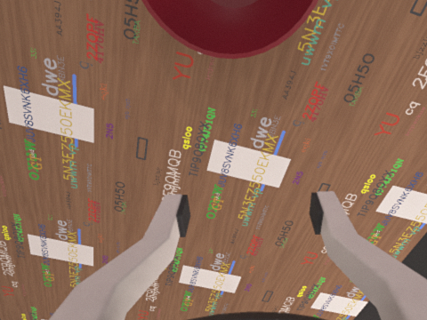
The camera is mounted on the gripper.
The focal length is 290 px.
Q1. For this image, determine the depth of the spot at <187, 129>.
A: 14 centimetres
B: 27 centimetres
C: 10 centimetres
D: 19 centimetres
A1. B

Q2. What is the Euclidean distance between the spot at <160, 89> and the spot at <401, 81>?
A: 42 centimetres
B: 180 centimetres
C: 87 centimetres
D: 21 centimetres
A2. D

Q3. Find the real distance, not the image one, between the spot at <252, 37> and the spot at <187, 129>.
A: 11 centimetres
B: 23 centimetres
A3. A

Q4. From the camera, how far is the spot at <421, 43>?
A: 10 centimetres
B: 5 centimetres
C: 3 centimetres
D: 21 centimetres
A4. D

